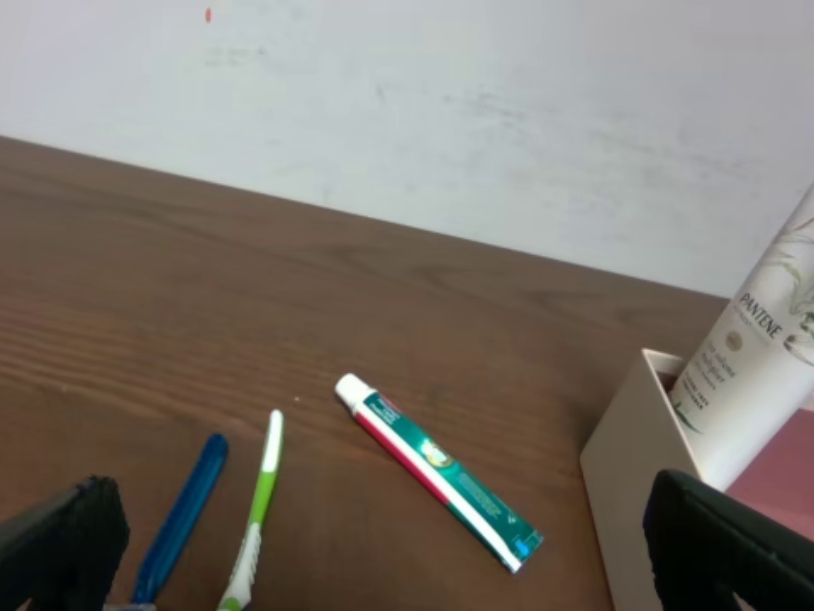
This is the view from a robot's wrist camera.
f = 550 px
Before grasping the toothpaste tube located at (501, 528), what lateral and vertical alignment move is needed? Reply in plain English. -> The offset is 6.7 cm right and 15.7 cm down.
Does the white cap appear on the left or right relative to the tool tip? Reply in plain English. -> Left.
